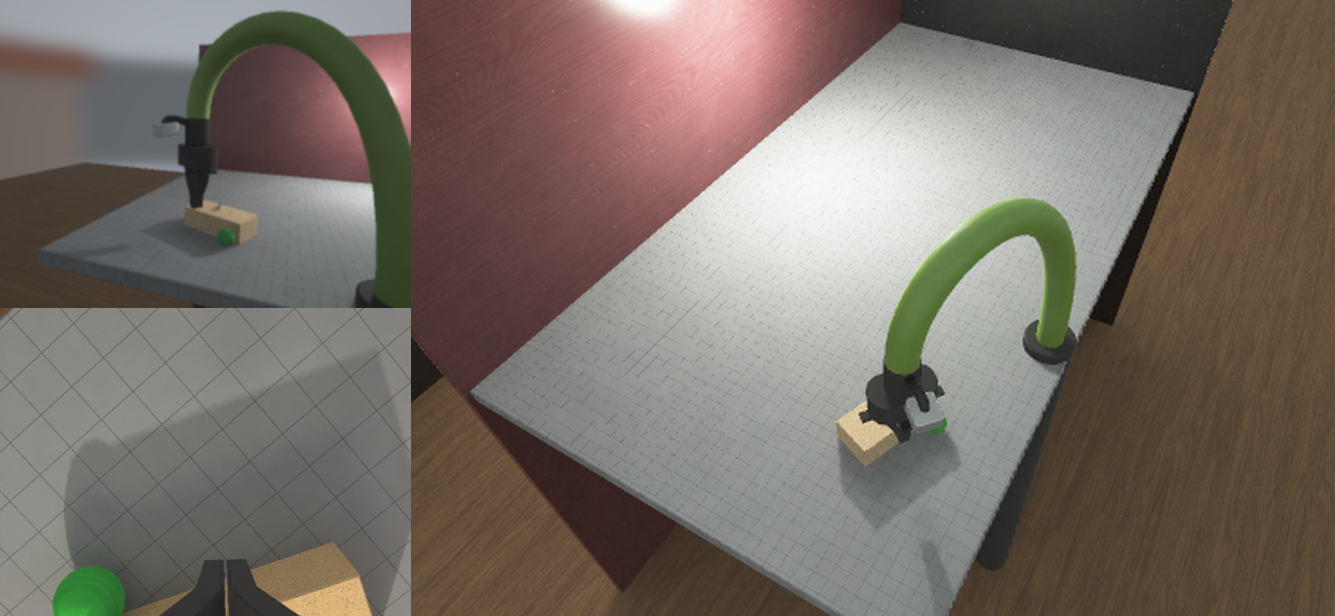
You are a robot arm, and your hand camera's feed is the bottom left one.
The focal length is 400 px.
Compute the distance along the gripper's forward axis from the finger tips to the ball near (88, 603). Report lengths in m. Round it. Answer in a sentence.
The approach-axis offset between the TCP and the ball near (88, 603) is 0.03 meters.
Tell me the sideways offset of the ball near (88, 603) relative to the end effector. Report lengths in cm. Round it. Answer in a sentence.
Seen from the wrist camera, the ball near (88, 603) is offset from the fingertips by 6 centimeters to the left.
